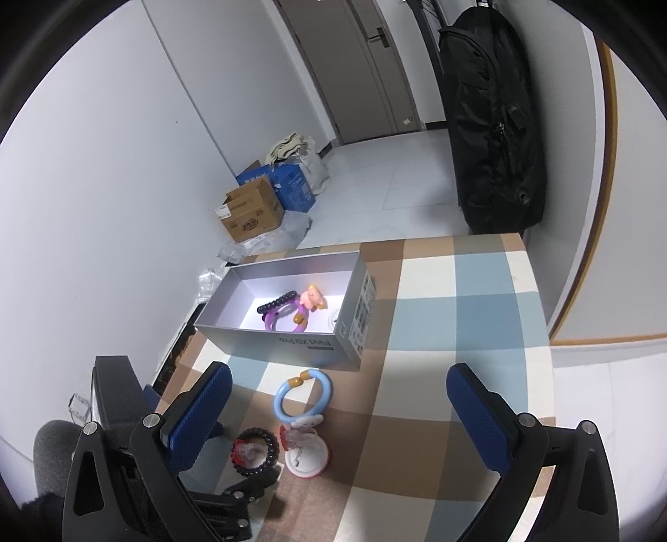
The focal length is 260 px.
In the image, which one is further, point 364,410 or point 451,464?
point 364,410

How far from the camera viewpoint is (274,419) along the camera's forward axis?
0.214 metres

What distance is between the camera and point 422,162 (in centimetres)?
144.9

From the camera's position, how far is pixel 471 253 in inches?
10.50

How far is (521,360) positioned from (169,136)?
4.539 feet

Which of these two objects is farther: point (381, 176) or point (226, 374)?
point (381, 176)

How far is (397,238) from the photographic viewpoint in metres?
1.001

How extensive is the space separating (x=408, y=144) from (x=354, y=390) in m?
2.084

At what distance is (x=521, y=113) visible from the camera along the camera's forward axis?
0.236 metres

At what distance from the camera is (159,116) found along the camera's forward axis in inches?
29.57

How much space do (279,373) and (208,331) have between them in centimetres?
9.2

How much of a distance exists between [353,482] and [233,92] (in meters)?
1.793

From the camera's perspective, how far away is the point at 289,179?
4.151 feet

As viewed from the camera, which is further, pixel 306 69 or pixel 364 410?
pixel 306 69

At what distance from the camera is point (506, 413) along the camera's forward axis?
6.4 centimetres

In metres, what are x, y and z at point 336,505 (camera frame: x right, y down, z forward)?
(-0.003, 0.162, 0.143)

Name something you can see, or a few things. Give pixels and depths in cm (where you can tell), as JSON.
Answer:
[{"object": "black bag", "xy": [492, 124], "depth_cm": 26.9}, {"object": "purple bangle", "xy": [280, 318]}]

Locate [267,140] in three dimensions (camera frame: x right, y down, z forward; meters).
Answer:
(-0.493, -0.997, 1.464)
